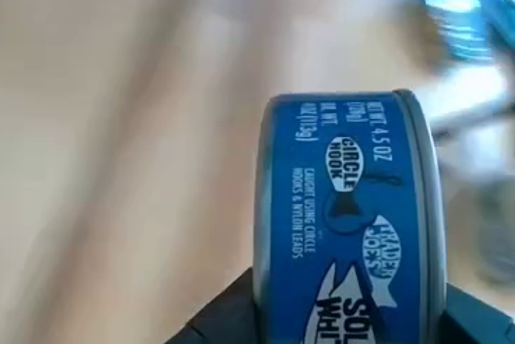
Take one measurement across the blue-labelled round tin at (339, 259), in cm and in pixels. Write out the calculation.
Actual span ≈ 3.5 cm
Edges: (254, 259), (445, 259)
Span in the image = 445 − 254 = 191 px
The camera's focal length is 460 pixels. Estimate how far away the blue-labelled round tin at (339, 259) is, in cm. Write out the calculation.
Distance from the camera = focal length × actual span ÷ span in the image = 460 × 3.5 ÷ 191 = 8.4 cm
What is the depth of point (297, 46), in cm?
27.8
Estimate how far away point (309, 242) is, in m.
0.082
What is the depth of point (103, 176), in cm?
18.4
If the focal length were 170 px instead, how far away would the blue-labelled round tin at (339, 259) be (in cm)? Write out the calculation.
Distance from the camera = focal length × actual span ÷ span in the image = 170 × 3.5 ÷ 191 = 3.1 cm
